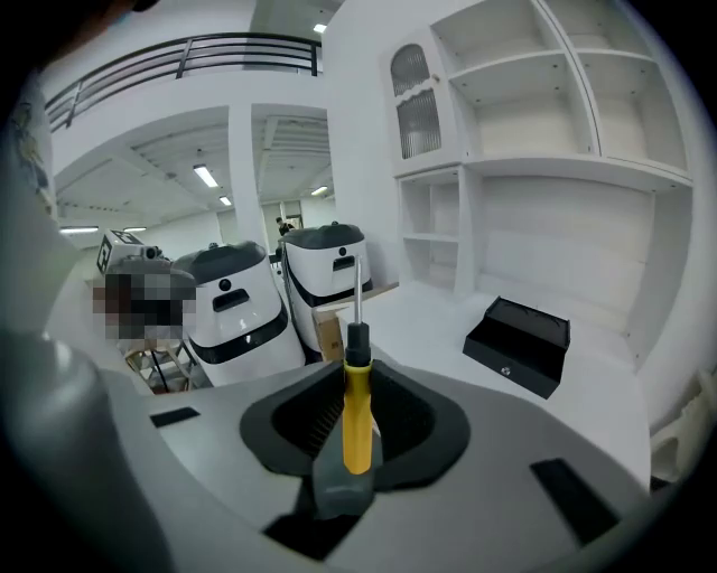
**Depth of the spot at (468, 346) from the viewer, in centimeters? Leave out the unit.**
35.9

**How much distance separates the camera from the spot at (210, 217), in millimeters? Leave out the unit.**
3392

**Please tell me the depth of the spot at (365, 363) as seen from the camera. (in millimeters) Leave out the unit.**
103

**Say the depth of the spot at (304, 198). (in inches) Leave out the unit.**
148.4

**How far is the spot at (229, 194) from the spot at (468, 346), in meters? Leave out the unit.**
5.224

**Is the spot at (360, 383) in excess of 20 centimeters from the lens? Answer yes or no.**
no

